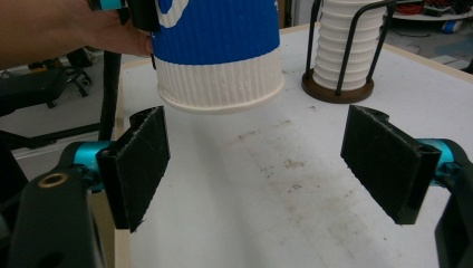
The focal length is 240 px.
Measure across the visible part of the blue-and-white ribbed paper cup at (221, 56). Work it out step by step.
Actual size: about 5.9 cm
Opposite edges: (155, 56), (279, 56)
Size in the image = 279 - 155 = 124 px
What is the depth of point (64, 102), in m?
1.682
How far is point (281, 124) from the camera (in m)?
0.321
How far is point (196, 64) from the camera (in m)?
0.103
